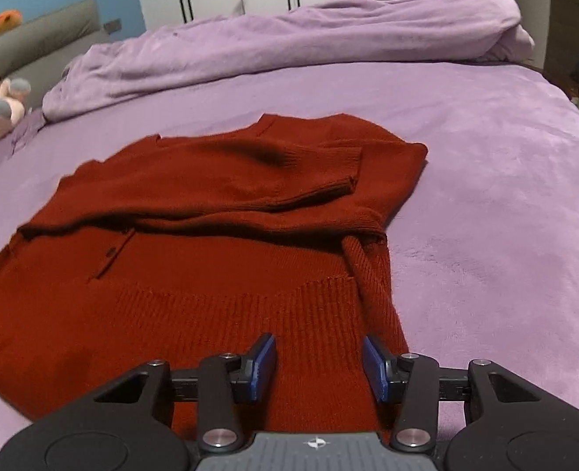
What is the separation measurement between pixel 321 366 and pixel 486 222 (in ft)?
0.554

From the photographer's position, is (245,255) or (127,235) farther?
(127,235)

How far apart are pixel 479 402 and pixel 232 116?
18.91 inches

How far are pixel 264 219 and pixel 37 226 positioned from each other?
279 millimetres

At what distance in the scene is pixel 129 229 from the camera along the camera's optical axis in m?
0.271

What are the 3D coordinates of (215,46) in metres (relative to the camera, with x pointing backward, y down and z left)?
(-0.738, -0.489, 0.199)

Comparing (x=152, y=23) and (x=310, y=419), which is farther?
(x=152, y=23)

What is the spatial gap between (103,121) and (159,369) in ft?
2.593

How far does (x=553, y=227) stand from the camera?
19.4cm

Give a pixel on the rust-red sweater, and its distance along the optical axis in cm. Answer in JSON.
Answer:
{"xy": [207, 248], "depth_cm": 23.3}

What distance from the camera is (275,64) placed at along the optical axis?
64.6cm

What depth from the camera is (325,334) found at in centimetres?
14.3

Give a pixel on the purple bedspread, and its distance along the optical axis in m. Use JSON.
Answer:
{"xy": [511, 212], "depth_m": 0.216}

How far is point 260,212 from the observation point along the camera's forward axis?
0.809 ft

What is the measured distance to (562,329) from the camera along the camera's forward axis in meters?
0.130

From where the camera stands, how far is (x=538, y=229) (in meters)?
0.196

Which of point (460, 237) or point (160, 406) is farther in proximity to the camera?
point (460, 237)

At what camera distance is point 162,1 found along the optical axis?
1.857 meters

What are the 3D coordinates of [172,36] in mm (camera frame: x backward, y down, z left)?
(-846, -623, 372)
